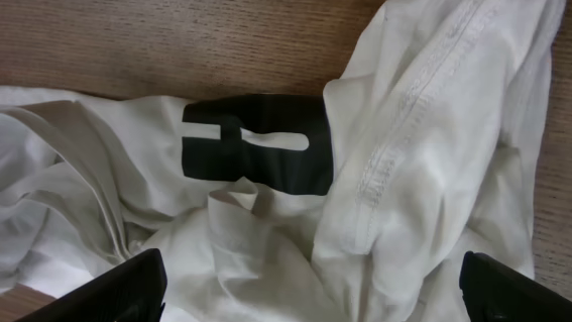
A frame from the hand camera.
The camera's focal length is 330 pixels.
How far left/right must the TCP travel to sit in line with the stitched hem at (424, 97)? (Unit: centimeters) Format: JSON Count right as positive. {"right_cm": 3.6}
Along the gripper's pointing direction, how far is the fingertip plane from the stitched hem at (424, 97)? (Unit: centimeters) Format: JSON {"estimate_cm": 3.8}
